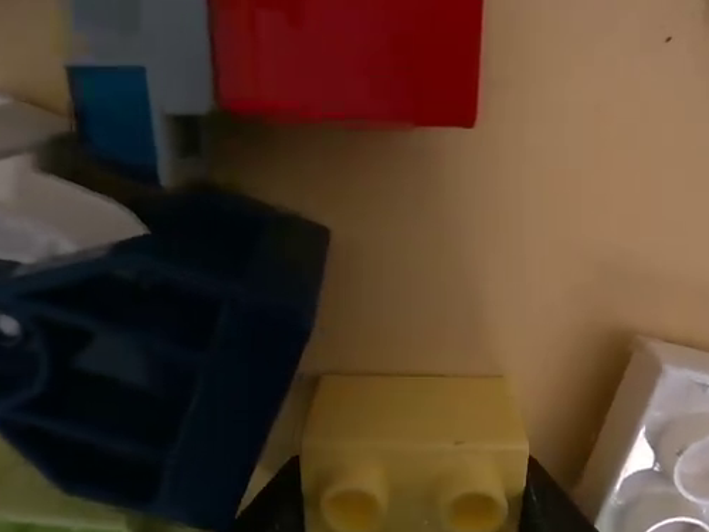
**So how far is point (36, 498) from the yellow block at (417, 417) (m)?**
around 0.05 m

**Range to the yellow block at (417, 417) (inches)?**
around 3 in

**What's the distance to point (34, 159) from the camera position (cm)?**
around 7 cm

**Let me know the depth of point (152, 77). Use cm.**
around 7 cm

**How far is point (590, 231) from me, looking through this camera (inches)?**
around 3 in

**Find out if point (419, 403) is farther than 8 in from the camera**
nope

